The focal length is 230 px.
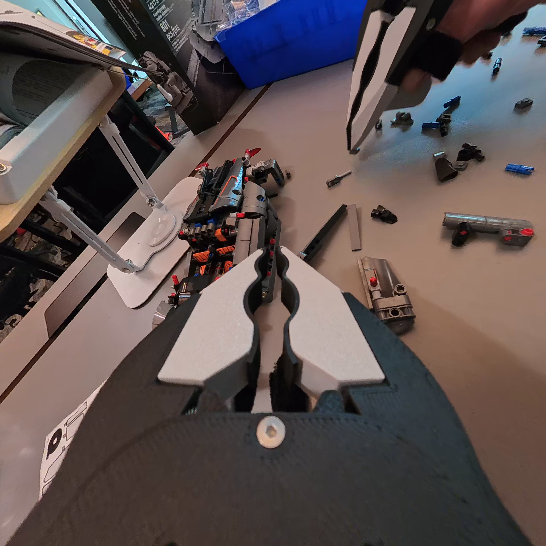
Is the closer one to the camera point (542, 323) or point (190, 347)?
point (190, 347)

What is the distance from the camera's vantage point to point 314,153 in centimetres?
30.2

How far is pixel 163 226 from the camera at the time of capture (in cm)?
36.6

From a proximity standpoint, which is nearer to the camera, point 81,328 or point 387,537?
point 387,537

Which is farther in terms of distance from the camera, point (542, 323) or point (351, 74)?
point (351, 74)

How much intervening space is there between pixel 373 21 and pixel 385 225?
17.4 centimetres

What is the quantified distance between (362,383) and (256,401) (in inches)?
5.79

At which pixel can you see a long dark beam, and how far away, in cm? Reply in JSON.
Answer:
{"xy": [325, 230], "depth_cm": 22.4}

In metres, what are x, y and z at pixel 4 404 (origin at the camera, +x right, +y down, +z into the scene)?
(-0.406, 0.199, 0.347)

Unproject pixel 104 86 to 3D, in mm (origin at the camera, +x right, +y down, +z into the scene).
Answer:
(-201, -222, 273)

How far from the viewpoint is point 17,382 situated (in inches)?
14.28

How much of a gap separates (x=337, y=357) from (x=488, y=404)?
12.5 cm

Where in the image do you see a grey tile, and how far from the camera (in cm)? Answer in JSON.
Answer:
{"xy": [354, 227], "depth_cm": 21.4}

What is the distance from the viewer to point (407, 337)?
0.159 metres

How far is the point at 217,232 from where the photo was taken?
0.752 ft

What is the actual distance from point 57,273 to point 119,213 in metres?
1.596

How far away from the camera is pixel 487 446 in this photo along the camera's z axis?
120mm

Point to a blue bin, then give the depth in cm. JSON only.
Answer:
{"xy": [289, 38], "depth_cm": 38.4}

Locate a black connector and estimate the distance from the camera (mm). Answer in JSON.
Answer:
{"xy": [384, 215], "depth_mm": 204}

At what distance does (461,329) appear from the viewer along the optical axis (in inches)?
5.83

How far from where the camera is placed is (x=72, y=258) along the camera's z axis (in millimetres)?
1697
